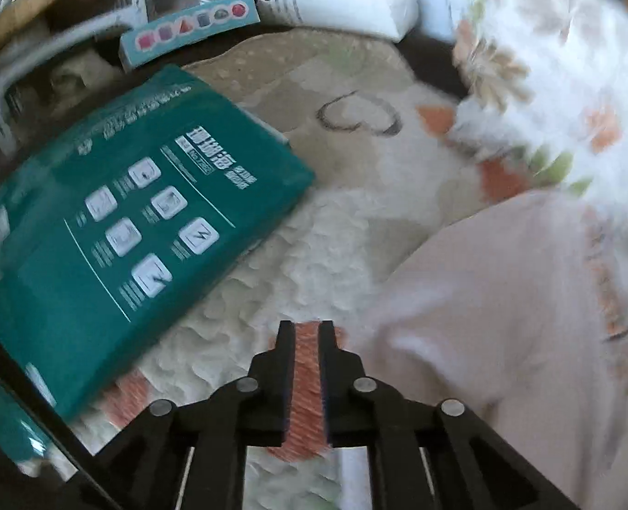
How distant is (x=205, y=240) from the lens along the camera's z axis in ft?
0.519

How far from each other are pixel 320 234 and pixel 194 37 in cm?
32.9

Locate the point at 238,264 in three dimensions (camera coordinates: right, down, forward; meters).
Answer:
(-0.051, 0.006, 0.188)

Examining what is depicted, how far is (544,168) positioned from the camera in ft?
0.888

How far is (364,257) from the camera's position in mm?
209

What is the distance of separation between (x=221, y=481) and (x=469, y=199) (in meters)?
0.294

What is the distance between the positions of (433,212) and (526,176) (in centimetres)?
18.7

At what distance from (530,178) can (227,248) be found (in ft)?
1.202

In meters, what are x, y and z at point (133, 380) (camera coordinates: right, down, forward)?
(-0.113, 0.079, 0.139)

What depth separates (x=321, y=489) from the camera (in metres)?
0.117

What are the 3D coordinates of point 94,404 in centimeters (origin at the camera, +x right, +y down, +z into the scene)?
(-14.3, 9.8, 12.3)

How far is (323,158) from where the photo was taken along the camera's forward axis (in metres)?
0.263

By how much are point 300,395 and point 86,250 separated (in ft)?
0.516

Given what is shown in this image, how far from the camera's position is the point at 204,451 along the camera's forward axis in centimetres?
4.9

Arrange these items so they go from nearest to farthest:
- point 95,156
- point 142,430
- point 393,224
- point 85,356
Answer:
point 142,430 < point 85,356 < point 95,156 < point 393,224

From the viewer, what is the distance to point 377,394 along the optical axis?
2.81 inches

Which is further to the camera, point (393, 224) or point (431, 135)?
point (431, 135)

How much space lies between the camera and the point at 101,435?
0.115 metres

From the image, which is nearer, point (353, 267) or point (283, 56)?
point (353, 267)

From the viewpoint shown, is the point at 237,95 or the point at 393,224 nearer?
the point at 393,224

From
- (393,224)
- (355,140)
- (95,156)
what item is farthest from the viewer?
(355,140)

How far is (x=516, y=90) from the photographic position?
251 millimetres

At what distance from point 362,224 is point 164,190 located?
0.493ft
